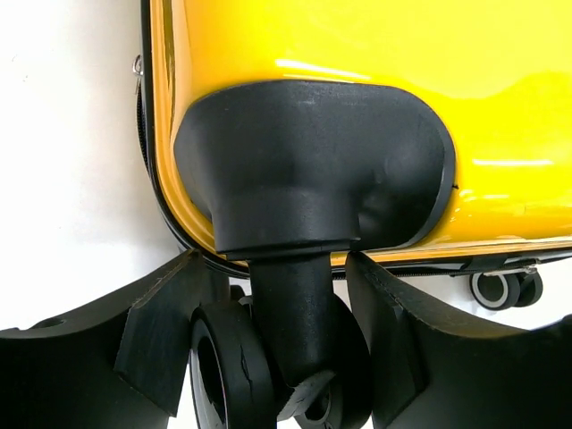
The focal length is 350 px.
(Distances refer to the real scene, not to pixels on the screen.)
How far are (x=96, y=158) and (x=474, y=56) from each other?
0.28 metres

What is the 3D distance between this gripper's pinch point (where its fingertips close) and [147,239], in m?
0.18

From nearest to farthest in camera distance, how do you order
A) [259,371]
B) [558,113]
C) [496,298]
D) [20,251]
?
[259,371], [558,113], [20,251], [496,298]

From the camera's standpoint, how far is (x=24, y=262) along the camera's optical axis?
25.8cm

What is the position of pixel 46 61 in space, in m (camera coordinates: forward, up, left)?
(0.279, 0.128, 0.195)

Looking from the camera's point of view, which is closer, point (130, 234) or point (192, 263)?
point (192, 263)

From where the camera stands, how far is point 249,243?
99 mm

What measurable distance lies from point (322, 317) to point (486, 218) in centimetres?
7.6

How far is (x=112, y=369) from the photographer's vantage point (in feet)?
0.24

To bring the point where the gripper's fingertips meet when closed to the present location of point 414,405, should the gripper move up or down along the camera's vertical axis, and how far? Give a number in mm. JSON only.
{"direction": "down", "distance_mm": 24}

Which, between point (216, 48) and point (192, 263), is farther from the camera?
point (192, 263)

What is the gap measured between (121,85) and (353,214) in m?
0.27

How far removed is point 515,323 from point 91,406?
0.49m

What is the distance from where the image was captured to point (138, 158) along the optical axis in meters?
0.29

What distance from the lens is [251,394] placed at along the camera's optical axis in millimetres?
95

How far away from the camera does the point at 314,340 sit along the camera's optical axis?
10.1 centimetres

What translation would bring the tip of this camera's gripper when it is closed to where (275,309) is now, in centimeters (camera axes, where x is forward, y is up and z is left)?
(-4.6, -1.0, -0.2)

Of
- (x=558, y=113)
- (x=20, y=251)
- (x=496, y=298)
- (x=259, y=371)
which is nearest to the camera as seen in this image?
(x=259, y=371)

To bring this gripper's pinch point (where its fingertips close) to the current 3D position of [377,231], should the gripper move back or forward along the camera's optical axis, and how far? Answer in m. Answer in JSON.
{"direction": "back", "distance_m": 0.025}

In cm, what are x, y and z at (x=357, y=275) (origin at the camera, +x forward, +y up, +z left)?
(12.8, -2.1, -2.5)

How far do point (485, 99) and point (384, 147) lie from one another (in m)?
0.04

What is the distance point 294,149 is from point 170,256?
0.23m

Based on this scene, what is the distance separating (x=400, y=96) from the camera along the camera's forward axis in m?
0.11

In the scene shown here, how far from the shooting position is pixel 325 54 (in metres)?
0.10

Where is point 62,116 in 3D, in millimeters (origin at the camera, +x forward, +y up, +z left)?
(278, 83, 182)

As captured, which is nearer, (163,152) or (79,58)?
(163,152)

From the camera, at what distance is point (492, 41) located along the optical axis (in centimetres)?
11.6
